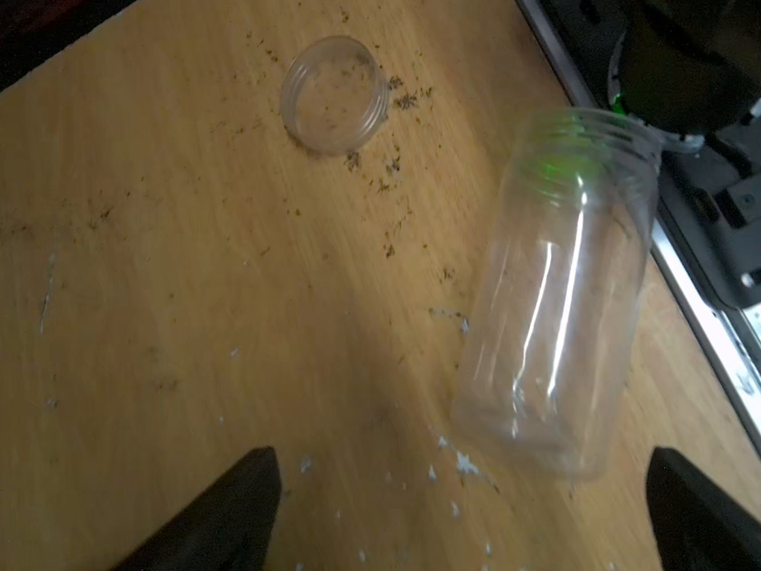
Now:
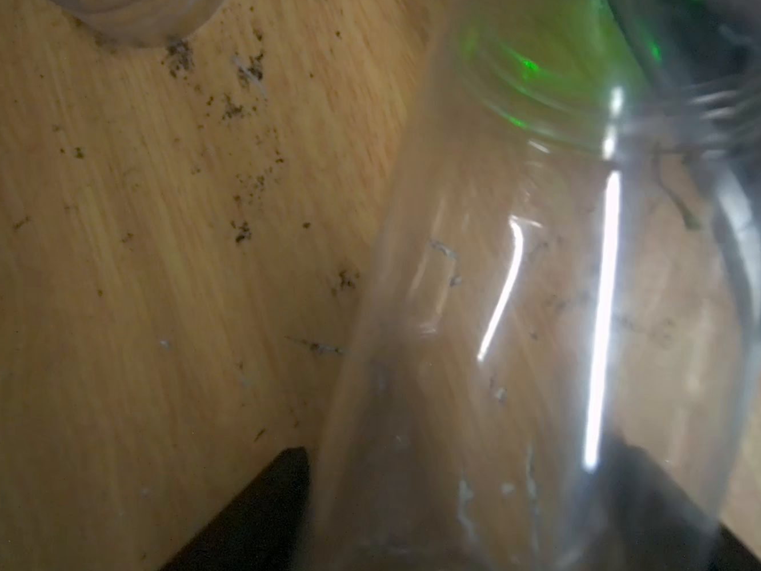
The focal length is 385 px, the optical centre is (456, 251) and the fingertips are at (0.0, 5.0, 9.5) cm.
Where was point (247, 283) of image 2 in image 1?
[392, 278]
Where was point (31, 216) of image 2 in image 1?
[270, 247]
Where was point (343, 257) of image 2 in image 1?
[445, 262]
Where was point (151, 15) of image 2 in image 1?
[338, 139]
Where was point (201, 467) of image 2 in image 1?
[368, 380]
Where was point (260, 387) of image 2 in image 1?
[400, 334]
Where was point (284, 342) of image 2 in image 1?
[413, 309]
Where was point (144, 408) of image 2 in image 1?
[335, 349]
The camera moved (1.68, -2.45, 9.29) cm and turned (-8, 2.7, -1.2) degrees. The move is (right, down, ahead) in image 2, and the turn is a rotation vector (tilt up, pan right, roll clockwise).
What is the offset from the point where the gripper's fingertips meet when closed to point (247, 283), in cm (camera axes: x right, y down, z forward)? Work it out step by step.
In image 1: (392, 278)
Lens distortion: small
Without the rotation = (392, 278) rotated by (8, -2.7, 1.2) degrees = (373, 223)
Parallax in x = 373 − 247 = 126 px
Pixels from centre = 373 − 456 = -83 px
Depth = (focal length × move right − pixels from centre × move ahead) / parallax = (385 × 1.68 − (-83) × 9.29) / 126 = (646.8 − (-771.07)) / 126 = 1417.87 / 126 = 11.3 cm
Right of the camera = (x − centre x) × depth / focal length = (247 − 456) × 11.3 / 385 = -6.1 cm
Down from the camera = (y − centre y) × depth / focal length = (283 − 251) × 11.3 / 385 = 0.9 cm
From the fingertips = (right, down, depth) − fingertips = (-6.1, 0.9, 11.3) − (0.0, 5.0, 9.5) = (-6.1, -4.1, 1.8) cm
Would the fingertips close on that exact spot? no
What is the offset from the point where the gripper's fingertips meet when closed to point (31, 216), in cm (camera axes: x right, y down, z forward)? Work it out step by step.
In image 1: (270, 247)
Lens distortion: small
Without the rotation = (270, 247) rotated by (8, -2.7, 1.2) degrees = (245, 188)
Parallax in x = 245 − 31 = 214 px
Pixels from centre = 245 − 456 = -211 px
Depth = (focal length × move right − pixels from centre × move ahead) / parallax = (385 × 1.68 − (-211) × 9.29) / 214 = (646.8 − (-1960.19)) / 214 = 2606.99 / 214 = 12.2 cm
Right of the camera ≈ -13.6 cm
Down from the camera ≈ -1.0 cm
From the fingertips = (right, down, depth) − fingertips = (-13.6, -1.0, 12.2) − (0.0, 5.0, 9.5) = (-13.6, -6.0, 2.7) cm
Would the fingertips close on that exact spot? no
